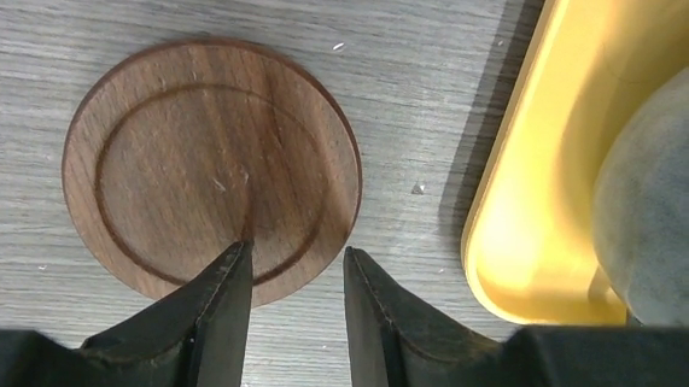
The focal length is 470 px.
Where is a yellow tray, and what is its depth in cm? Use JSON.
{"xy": [609, 41], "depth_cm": 13.8}
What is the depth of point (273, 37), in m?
0.132
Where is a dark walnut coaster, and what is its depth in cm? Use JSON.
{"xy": [208, 144], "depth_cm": 13.7}
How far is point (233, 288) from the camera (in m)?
0.111
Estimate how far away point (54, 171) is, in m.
0.143
